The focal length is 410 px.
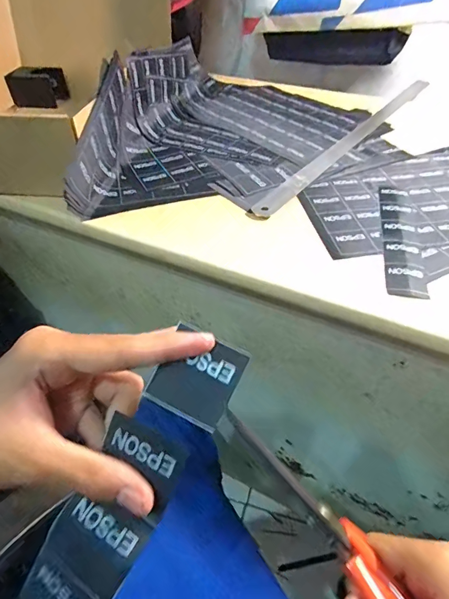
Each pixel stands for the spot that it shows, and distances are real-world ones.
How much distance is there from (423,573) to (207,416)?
5.67 inches

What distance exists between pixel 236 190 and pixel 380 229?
18.4 cm

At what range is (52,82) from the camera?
0.756 metres

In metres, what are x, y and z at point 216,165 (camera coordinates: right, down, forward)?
(-0.011, -0.187, 0.572)

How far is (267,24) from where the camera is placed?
29.97 inches

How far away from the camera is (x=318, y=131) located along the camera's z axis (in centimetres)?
65.2

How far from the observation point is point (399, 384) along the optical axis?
43.5 cm

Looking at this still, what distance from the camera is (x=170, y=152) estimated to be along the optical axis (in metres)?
0.602

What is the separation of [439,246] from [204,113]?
1.533ft

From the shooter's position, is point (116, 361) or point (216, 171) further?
point (216, 171)

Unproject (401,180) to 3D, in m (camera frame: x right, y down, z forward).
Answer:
(0.236, -0.159, 0.545)

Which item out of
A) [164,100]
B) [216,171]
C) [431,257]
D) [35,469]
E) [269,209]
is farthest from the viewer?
[164,100]

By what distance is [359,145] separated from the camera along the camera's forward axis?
2.030 feet

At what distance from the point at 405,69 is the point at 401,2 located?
17.3cm

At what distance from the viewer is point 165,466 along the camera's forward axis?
183 mm

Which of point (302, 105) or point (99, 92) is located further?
point (302, 105)

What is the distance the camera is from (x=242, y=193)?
522 mm

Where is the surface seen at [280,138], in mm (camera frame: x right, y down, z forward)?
(86, -248, 632)

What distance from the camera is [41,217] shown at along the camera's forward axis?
21.03 inches

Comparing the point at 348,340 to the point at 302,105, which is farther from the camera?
the point at 302,105

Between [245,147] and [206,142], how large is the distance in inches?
2.36

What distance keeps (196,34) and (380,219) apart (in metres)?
0.620

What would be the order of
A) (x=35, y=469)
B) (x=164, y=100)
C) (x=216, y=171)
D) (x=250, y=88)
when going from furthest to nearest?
(x=250, y=88), (x=164, y=100), (x=216, y=171), (x=35, y=469)
